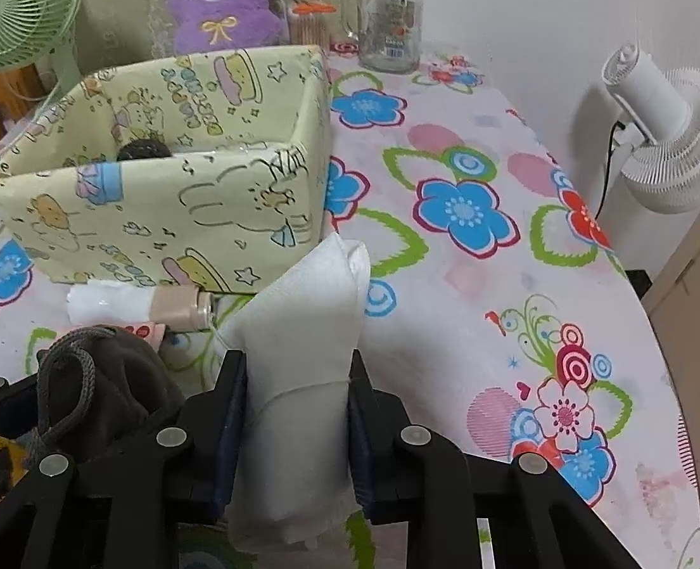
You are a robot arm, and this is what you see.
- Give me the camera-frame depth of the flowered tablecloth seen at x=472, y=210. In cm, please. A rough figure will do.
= 28
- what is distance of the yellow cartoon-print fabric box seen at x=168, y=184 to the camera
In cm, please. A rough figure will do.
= 15
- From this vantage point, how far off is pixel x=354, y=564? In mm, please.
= 140
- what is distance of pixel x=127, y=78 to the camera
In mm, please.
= 241
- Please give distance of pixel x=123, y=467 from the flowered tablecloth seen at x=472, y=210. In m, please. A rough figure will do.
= 0.27
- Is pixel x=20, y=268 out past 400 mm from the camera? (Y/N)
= N.
